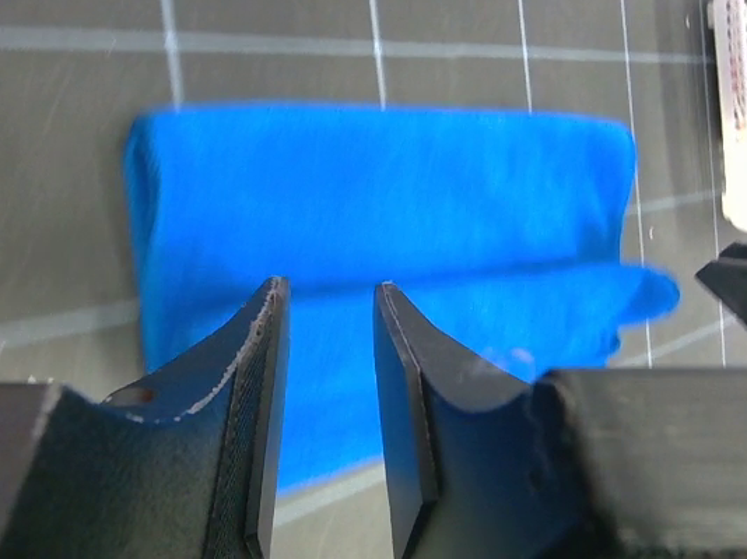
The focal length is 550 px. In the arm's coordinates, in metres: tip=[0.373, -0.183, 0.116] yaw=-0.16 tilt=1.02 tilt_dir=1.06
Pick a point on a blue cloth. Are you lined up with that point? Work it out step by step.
Blue cloth: at (488, 210)
Spot straight below the gripper: (225, 281)
Offset right in the image ≈ 0.146 m
Offset up in the image ≈ 0.035 m
Image right, in the arm's axes = (cos(yaw), sin(yaw)) = (cos(-0.16), sin(-0.16)) = (0.987, -0.159)
Image up, in the arm's axes = (-sin(yaw), cos(yaw)) = (0.159, 0.987)
Move = offset right × image right + offset up × image up = 0.146 × (0.987, -0.159) + 0.035 × (0.159, 0.987) = (0.150, 0.011) m
New position = tip + move = (0.373, -0.183) + (0.150, 0.011) = (0.523, -0.172) m
Length of the move = √(0.150² + 0.011²) = 0.150 m
Lined up (within 0.02 m)? 0.150 ≥ 0.02, so no
